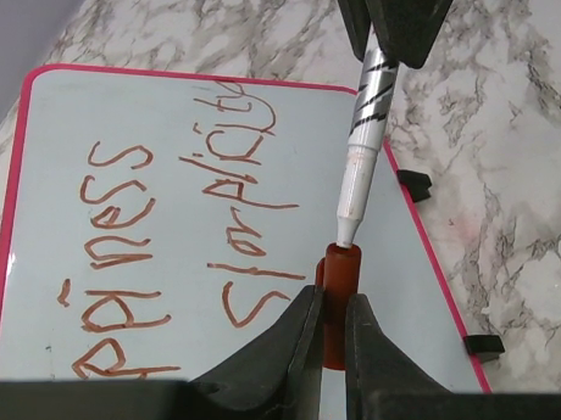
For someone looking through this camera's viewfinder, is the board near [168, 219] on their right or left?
left
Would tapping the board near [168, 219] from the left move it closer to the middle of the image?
yes
